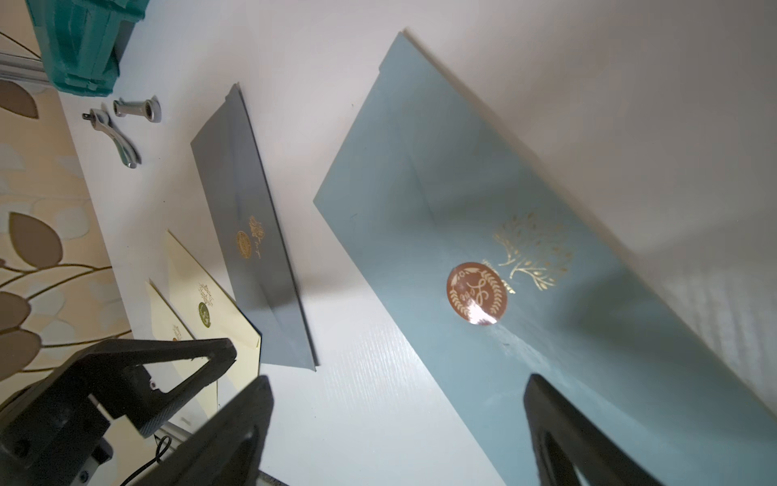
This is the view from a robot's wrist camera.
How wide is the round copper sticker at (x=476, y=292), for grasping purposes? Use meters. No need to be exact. About 0.03 m.
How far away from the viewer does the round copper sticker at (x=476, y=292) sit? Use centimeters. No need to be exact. About 14 cm from the camera.
